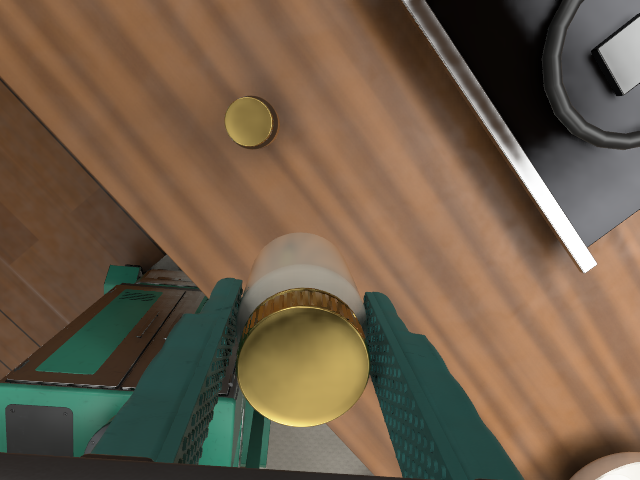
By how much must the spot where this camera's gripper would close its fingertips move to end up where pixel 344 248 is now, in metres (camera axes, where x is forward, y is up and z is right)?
(0.335, 0.022, 0.039)

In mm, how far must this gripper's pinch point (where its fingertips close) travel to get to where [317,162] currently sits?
332

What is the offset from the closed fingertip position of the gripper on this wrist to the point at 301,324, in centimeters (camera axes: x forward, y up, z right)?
(-5.6, 0.4, 0.2)

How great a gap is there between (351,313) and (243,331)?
0.131 feet

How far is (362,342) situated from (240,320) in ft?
0.178

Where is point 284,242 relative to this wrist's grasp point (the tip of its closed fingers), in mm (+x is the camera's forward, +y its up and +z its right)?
(17, 31, -9)

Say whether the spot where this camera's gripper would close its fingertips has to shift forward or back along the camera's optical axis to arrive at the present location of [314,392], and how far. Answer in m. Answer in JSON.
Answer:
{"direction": "back", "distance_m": 0.050}

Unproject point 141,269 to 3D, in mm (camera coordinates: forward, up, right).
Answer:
(1436, -96, -582)

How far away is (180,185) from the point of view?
511 millimetres

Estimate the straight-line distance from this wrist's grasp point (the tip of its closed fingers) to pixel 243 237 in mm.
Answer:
336

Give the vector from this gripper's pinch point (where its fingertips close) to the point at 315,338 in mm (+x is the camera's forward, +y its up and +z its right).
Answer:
(-54, -1, 7)

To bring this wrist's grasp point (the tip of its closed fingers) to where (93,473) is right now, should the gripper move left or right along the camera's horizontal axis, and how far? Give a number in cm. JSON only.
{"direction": "left", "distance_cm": 2.6}

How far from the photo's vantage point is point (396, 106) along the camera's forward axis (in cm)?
50.4

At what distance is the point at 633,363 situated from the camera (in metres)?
0.603

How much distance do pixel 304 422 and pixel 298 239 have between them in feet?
0.305

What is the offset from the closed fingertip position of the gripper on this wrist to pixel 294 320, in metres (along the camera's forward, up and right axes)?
(-0.056, 0.005, 0.000)

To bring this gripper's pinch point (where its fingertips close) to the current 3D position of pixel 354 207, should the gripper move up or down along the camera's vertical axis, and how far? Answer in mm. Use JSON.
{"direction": "up", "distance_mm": 71}

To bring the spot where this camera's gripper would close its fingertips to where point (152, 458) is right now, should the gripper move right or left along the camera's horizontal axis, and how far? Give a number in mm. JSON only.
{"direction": "left", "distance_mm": 24}

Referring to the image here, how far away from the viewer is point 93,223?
144.6 cm

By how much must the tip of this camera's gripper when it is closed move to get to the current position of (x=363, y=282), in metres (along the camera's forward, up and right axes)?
(0.346, -0.021, 0.063)
